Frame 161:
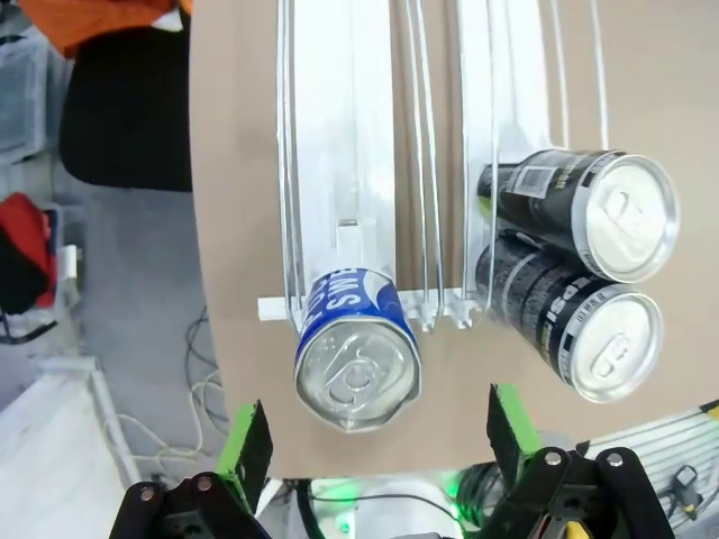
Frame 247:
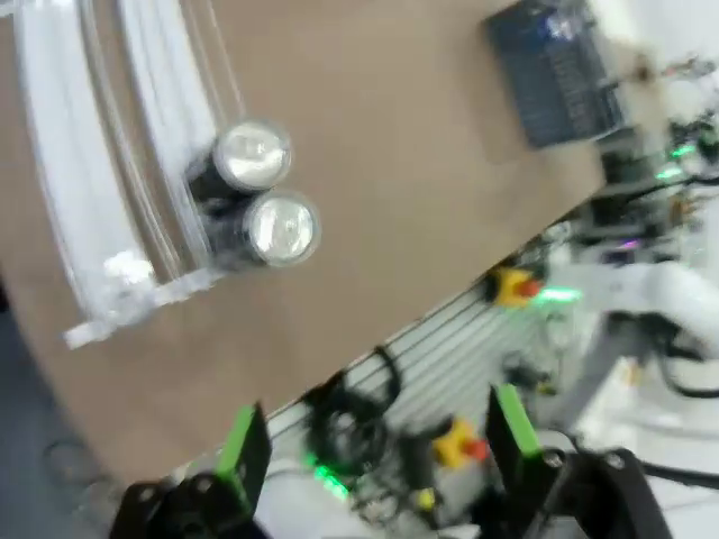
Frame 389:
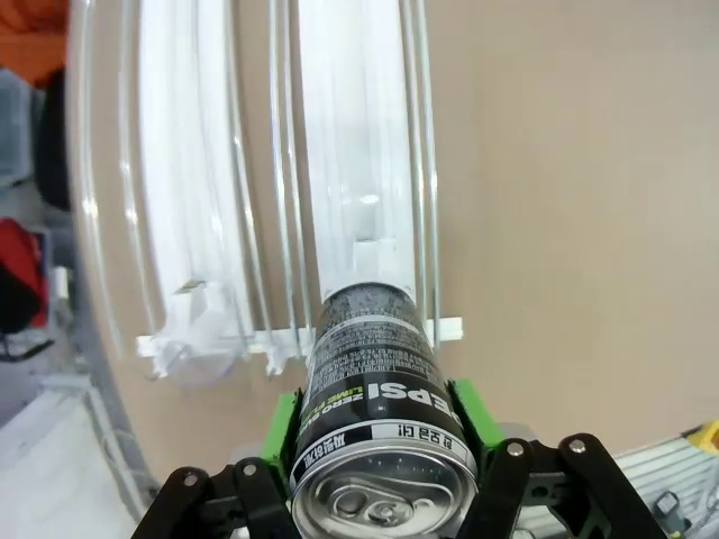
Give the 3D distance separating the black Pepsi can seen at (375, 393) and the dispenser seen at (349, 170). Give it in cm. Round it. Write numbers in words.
eighteen centimetres
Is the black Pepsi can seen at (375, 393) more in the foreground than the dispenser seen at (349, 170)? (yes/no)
yes
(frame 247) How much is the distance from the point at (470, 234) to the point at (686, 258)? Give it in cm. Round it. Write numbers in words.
two hundred forty-one centimetres
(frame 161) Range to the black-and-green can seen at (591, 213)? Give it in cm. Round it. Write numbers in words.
fourteen centimetres
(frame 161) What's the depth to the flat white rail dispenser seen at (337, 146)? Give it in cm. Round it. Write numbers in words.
twenty-six centimetres
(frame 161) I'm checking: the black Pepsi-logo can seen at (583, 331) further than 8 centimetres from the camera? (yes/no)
yes
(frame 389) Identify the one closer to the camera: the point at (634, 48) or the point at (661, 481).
the point at (634, 48)
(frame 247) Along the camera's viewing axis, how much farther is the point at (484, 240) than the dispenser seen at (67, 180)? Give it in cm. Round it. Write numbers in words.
thirty-four centimetres
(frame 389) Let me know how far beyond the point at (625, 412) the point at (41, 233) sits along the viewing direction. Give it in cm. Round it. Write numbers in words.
sixty-seven centimetres
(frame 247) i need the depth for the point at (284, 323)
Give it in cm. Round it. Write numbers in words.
forty-three centimetres
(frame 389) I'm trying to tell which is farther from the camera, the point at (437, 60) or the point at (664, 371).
the point at (664, 371)
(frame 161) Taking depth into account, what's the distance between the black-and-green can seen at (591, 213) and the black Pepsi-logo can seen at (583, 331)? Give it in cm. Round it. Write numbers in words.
five centimetres
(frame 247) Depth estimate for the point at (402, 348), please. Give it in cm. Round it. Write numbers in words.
seventy-one centimetres
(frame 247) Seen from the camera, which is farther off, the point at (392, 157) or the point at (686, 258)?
the point at (686, 258)
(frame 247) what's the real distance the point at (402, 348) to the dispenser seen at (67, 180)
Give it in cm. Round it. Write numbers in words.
fifty-eight centimetres
